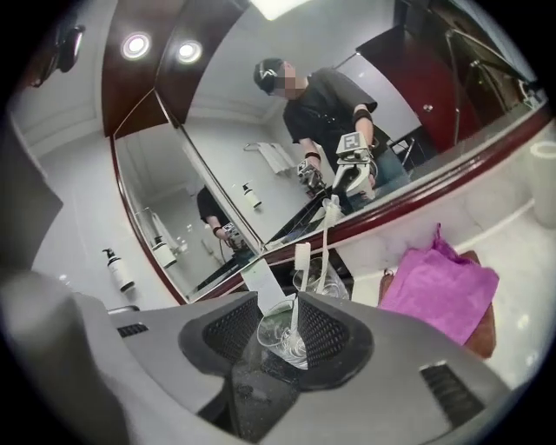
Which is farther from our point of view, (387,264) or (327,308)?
(387,264)

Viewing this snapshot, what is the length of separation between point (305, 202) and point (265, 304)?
1176mm

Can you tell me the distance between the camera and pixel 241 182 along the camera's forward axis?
2.890 ft

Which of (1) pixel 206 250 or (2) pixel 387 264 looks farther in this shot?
(1) pixel 206 250

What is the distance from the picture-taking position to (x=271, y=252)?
348mm

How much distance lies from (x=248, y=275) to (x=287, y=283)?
115 millimetres

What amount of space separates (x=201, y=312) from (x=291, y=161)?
1.551 metres

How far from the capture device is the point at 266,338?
0.246 metres

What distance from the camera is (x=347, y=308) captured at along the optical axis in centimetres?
6.7

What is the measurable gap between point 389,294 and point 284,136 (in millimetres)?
1840

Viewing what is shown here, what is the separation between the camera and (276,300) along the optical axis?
0.305 metres

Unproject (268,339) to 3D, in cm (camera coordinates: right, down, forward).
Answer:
(-2.6, 25.5, 24.0)

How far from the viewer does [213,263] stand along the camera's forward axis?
1551 mm

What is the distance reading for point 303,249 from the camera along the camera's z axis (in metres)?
0.150

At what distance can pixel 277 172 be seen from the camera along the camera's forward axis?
1.199 m

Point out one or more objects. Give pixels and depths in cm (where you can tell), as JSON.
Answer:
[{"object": "purple cloth", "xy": [438, 290]}, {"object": "clear glass cup", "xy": [279, 335]}, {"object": "white plastic toothbrush", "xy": [302, 257], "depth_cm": 14.8}]

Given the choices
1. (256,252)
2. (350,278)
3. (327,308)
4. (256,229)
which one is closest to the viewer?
(327,308)

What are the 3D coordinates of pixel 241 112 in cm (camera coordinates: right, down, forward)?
(-43.2, -127.8, 116.7)
